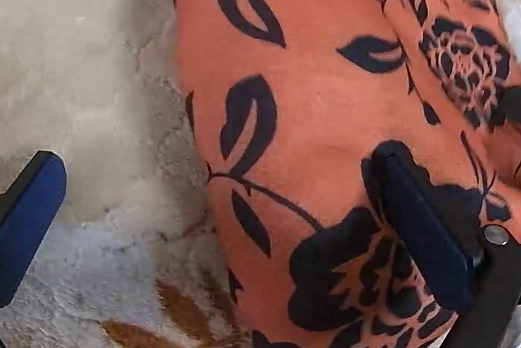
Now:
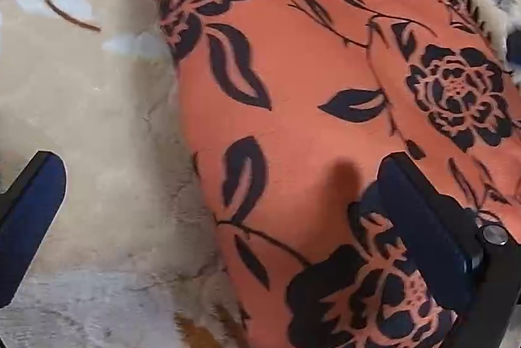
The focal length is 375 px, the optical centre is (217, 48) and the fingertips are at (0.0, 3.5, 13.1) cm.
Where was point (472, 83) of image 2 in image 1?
[478, 63]
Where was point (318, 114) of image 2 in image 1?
[335, 57]
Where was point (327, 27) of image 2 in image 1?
out of view
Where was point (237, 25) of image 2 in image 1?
out of view
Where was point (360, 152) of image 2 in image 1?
[378, 107]
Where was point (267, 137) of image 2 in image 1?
[278, 77]
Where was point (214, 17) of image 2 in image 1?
out of view
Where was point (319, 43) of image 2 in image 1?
out of view
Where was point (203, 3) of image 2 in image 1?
out of view
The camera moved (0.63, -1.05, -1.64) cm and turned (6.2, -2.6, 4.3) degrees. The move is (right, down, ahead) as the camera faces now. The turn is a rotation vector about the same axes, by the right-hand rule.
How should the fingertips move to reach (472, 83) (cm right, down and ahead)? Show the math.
Same point in image 1: (478, 63)
Lens distortion: too large to triangulate
Estimated depth ≈ 17.2 cm
Right of the camera ≈ 14.1 cm
Down from the camera ≈ 1.9 cm
From the fingertips = (right, down, depth) − fingertips = (14.1, 1.9, 17.2) − (0.0, 3.5, 13.1) = (14.1, -1.6, 4.1) cm
Between the fingers? no
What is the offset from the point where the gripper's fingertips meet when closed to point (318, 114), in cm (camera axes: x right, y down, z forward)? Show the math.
Same point in image 1: (335, 57)
Lens distortion: small
Corrected for the turn = (335, 57) rotated by (-6.2, 2.6, -4.3) degrees = (357, 89)
Parallax in x = 357 − 318 = 39 px
Pixels from centre = 357 − 217 = 140 px
Depth = (focal length × move right − pixels from centre × move ahead) ÷ parallax = (375 × 0.63 − 140 × (-1.64)) ÷ 39 = (236.25 − (-229.6)) ÷ 39 = 465.85 ÷ 39 = 11.9 cm
Right of the camera = (x − centre x) × depth ÷ focal length = (318 − 217) × 11.9 ÷ 375 = 3.2 cm
Down from the camera = (y − centre y) × depth ÷ focal length = (114 − 48) × 11.9 ÷ 375 = 2.1 cm
From the fingertips = (right, down, depth) − fingertips = (3.2, 2.1, 11.9) − (0.0, 3.5, 13.1) = (3.2, -1.4, -1.2) cm
Between the fingers? maybe
